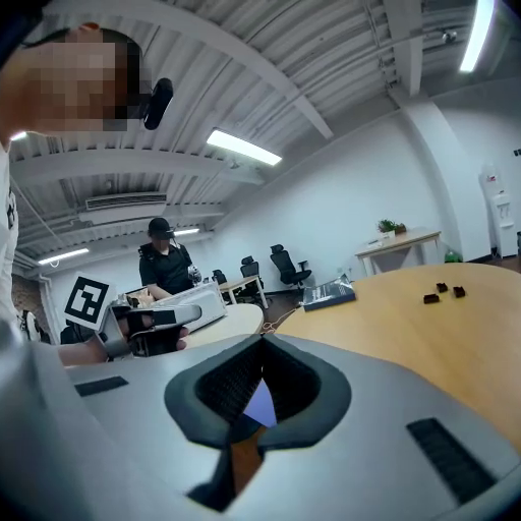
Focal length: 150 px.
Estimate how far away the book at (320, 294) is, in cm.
75.6
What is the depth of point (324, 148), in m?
2.371
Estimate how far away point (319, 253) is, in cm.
304.0
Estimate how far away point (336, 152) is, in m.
2.285
